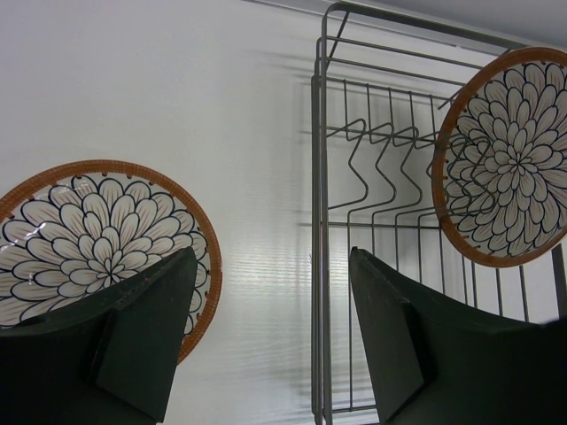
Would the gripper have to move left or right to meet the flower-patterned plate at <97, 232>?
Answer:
Left
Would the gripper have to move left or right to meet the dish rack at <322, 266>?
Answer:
Right
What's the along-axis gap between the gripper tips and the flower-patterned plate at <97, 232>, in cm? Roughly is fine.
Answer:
About 12 cm
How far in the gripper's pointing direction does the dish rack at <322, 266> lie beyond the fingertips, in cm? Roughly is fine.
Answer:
About 12 cm
